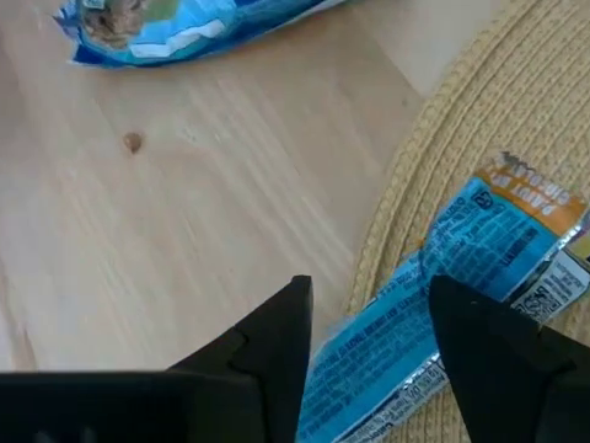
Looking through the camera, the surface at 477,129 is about 4.3 inches away.
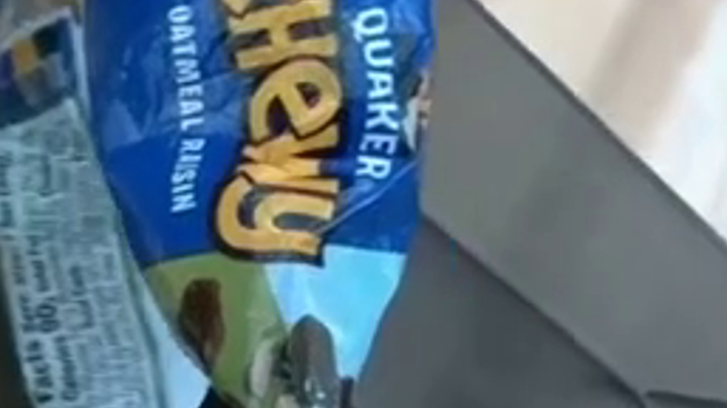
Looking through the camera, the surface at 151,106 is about 3.5 inches away.
